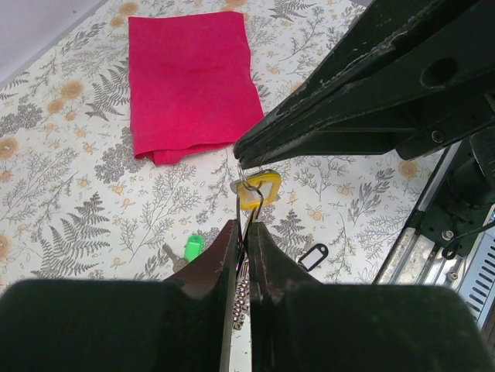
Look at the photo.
Query: Is the red cloth at 195,101 too wide for fingers limited to a 80 millimetres opening?
Result: Yes
Query: To bring the red cloth at 195,101 to the black-framed oblong plastic key tag at 312,259, is the motion to the right or to the left in the image?
Result: right
Query: Judging by the image, which way, down or up, should the black-framed oblong plastic key tag at 312,259 go to reach the red cloth at 195,101?
Result: up
Query: To get to the yellow key tag at 267,181, which way along the depth axis does the black-framed oblong plastic key tag at 312,259 move, closer to the camera or farther from it?
Result: closer
Query: Is the red cloth at 195,101 supposed to come closer to the camera or go farther from the camera to get to the yellow key tag at 267,181?
Result: closer
Query: The yellow key tag at 267,181 won't move. To reach it, does the black-framed oblong plastic key tag at 312,259 go up or down in the image?
Result: up
